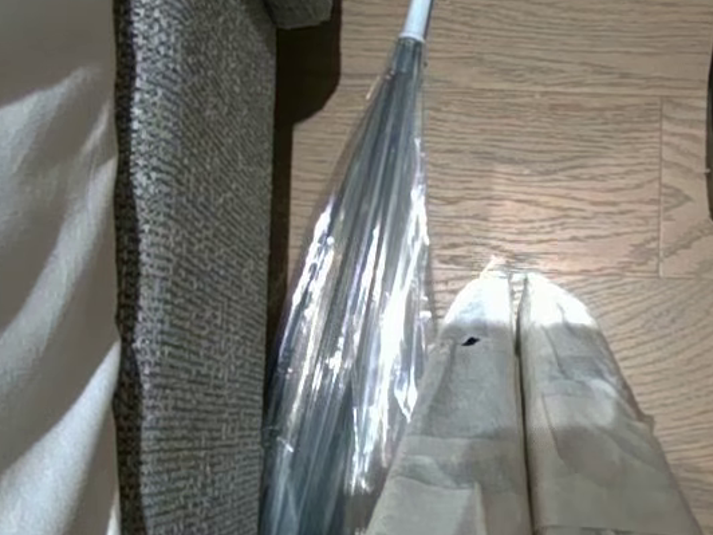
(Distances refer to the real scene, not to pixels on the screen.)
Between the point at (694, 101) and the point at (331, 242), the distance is 28 cm.
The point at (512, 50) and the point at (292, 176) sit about 19 cm from each other.
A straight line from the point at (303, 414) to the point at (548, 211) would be 23 cm long.
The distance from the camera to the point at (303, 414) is 56 cm.
